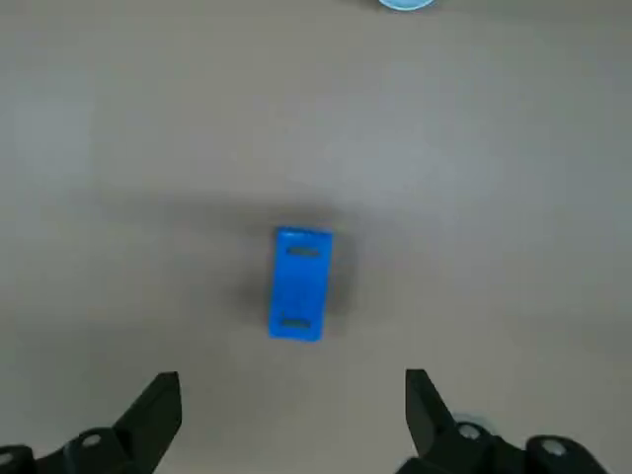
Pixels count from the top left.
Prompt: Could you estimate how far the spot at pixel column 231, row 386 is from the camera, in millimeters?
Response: About 418 millimeters.

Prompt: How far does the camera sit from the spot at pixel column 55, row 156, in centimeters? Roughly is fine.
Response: About 39 centimeters.

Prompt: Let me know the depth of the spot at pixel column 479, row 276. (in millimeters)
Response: About 391 millimeters.

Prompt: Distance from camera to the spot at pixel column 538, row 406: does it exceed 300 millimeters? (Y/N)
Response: Y.

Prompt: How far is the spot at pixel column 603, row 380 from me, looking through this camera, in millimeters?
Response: About 400 millimeters.

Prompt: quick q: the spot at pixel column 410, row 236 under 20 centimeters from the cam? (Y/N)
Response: N.

